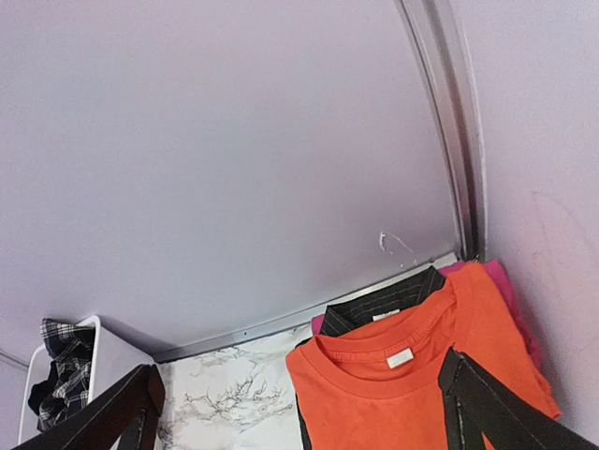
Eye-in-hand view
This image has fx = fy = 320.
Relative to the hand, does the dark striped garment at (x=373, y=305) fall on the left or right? right
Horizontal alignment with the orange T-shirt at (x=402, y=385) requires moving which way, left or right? right
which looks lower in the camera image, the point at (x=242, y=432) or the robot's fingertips the point at (x=242, y=432)
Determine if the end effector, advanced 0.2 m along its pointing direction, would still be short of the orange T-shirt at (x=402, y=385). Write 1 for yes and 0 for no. 0
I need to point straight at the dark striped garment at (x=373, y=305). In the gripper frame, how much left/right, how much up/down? 0.099 m right, then 0.164 m down
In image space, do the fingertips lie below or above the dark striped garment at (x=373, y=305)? below
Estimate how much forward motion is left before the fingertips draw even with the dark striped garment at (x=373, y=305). approx. 0.229 m
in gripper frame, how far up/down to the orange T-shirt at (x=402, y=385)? 0.175 m down
